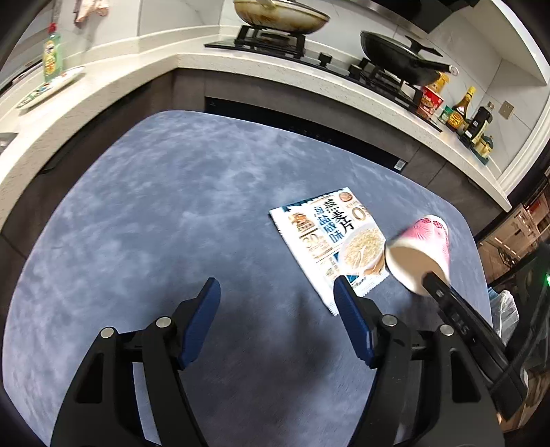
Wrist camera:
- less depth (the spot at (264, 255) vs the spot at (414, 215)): The spot at (264, 255)
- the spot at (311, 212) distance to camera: 0.208 m
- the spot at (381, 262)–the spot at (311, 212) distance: 0.086 m
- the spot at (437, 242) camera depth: 0.168 m
